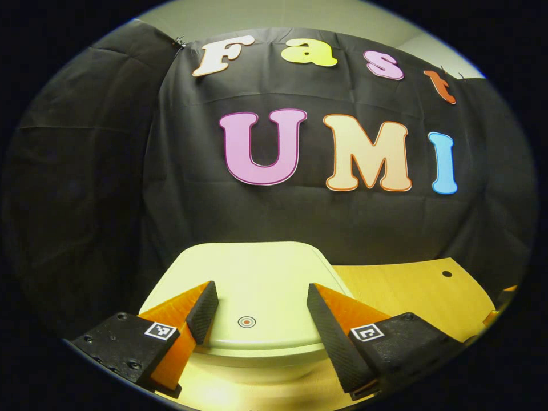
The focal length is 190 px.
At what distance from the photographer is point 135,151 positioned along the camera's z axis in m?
0.51

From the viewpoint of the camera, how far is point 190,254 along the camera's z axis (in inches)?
8.87

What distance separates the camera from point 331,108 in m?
0.53

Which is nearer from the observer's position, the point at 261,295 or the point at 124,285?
the point at 261,295

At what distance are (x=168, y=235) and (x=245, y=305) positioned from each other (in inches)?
30.07

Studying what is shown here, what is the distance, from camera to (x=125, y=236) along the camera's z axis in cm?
50.1

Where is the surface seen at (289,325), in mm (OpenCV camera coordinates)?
(13, 107, 114)

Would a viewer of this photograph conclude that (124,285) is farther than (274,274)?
Yes

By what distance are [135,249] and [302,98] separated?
0.90 m

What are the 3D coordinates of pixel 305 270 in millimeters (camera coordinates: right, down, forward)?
(37, 86, 198)

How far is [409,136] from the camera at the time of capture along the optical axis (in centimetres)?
49.7

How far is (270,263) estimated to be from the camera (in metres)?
0.21

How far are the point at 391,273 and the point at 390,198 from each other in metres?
0.32

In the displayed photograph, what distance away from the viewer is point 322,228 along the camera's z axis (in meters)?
0.64

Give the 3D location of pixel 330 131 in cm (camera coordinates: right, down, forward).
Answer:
(18.9, -28.1, 54.2)

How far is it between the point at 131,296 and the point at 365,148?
1.09 metres

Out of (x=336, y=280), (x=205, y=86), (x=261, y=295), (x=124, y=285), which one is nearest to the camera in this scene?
(x=261, y=295)

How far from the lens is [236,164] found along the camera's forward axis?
625mm

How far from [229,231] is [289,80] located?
0.71m

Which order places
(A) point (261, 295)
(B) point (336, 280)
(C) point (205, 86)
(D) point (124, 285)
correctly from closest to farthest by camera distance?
(A) point (261, 295) → (B) point (336, 280) → (D) point (124, 285) → (C) point (205, 86)

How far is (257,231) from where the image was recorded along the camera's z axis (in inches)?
27.21

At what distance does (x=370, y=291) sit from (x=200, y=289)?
1.807ft

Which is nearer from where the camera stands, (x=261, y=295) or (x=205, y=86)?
(x=261, y=295)
